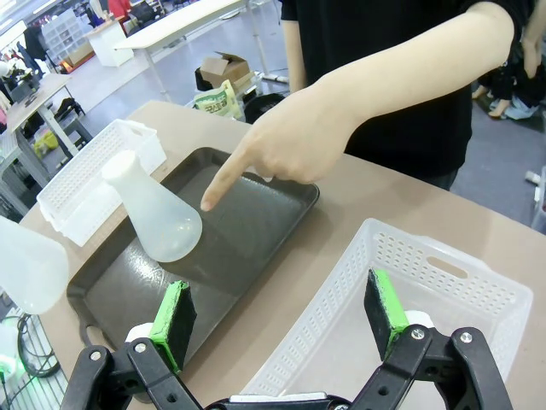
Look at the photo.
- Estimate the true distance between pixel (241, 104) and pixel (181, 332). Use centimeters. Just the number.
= 224.5
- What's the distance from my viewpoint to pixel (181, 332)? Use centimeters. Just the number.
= 11.5
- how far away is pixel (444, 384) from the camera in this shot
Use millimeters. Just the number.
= 83
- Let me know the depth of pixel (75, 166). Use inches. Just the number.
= 25.1
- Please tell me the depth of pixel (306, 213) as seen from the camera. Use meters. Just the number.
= 0.433
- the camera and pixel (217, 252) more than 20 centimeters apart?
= Yes.
